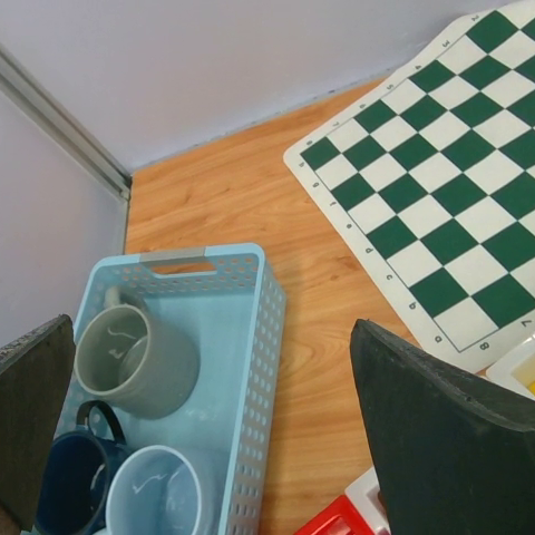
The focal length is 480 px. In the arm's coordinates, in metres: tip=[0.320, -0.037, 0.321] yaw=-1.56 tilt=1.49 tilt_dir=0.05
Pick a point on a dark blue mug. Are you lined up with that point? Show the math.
Dark blue mug: at (85, 457)
Spot straight below the gripper: (396, 485)
Error right in the image ≈ -0.268 m
Error up in the image ≈ 0.036 m
Image right, in the arm's axes = (cos(yaw), sin(yaw)) = (cos(-1.56), sin(-1.56)) = (0.011, -1.000)
Image up, in the arm's axes = (-sin(yaw), cos(yaw)) = (1.000, 0.011)
Move = error right × image right + error up × image up = -0.268 × (0.011, -1.000) + 0.036 × (1.000, 0.011) = (0.033, 0.268) m
Target = tip + move = (0.320, -0.037) + (0.033, 0.268) = (0.353, 0.231) m
Distance to move = √(0.033² + 0.268²) = 0.270 m
Lined up (within 0.02 m)? 0.270 ≥ 0.02, so no
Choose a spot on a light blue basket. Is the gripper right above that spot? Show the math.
Light blue basket: at (223, 303)
Spot straight below the gripper: (396, 485)
Error right in the image ≈ -0.144 m
Error up in the image ≈ 0.194 m
Image right, in the arm's axes = (cos(yaw), sin(yaw)) = (cos(-1.56), sin(-1.56)) = (0.011, -1.000)
Image up, in the arm's axes = (-sin(yaw), cos(yaw)) = (1.000, 0.011)
Move = error right × image right + error up × image up = -0.144 × (0.011, -1.000) + 0.194 × (1.000, 0.011) = (0.192, 0.146) m
Target = tip + move = (0.320, -0.037) + (0.192, 0.146) = (0.512, 0.109) m
Distance to move = √(0.192² + 0.146²) = 0.241 m
Lined up (within 0.02 m)? 0.241 ≥ 0.02, so no
